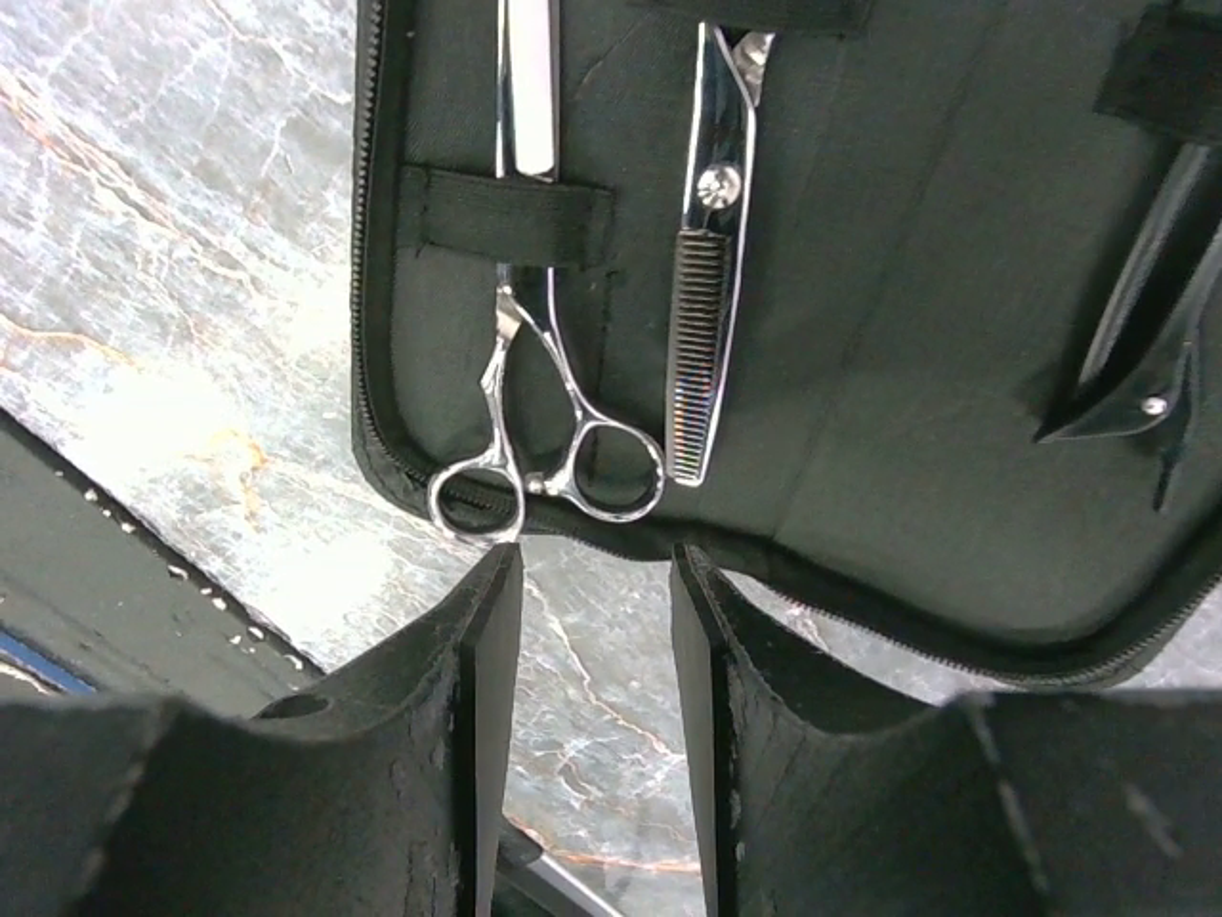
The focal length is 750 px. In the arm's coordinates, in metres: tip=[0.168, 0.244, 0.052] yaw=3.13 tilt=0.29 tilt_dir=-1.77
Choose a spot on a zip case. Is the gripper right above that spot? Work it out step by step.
Zip case: pixel (969, 239)
Spot straight below the gripper: (589, 453)
Error right in the image ≈ 0.076 m
Error up in the image ≈ 0.054 m
Image right, in the arm's axes = (cos(yaw), sin(yaw)) = (cos(3.13), sin(3.13)) = (-1.000, 0.012)
Image up, in the arm's axes = (-sin(yaw), cos(yaw)) = (-0.012, -1.000)
Move = error right · image right + error up · image up = 0.076 · (-1.000, 0.012) + 0.054 · (-0.012, -1.000) = (-0.077, -0.053) m
Goal = tip + move = (0.168, 0.244) + (-0.077, -0.053) = (0.091, 0.191) m
Length of the move = √((-0.077)² + (-0.053)²) = 0.093 m
Lined up (within 0.02 m)? 0.093 ≥ 0.02, so no
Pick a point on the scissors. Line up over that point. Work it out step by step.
Scissors: pixel (527, 62)
Spot straight below the gripper: (589, 453)
Error right in the image ≈ -0.010 m
Error up in the image ≈ 0.086 m
Image right, in the arm's axes = (cos(yaw), sin(yaw)) = (cos(3.13), sin(3.13)) = (-1.000, 0.012)
Image up, in the arm's axes = (-sin(yaw), cos(yaw)) = (-0.012, -1.000)
Move = error right · image right + error up · image up = -0.010 · (-1.000, 0.012) + 0.086 · (-0.012, -1.000) = (0.009, -0.086) m
Goal = tip + move = (0.168, 0.244) + (0.009, -0.086) = (0.177, 0.158) m
Length of the move = √(0.009² + (-0.086)²) = 0.086 m
Lined up to begin with (within 0.02 m)? 0.086 ≥ 0.02, so no
